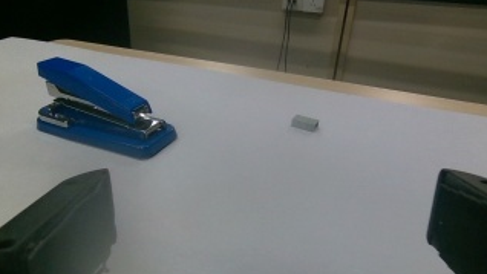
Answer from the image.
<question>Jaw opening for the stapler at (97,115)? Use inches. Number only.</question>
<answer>2.3</answer>
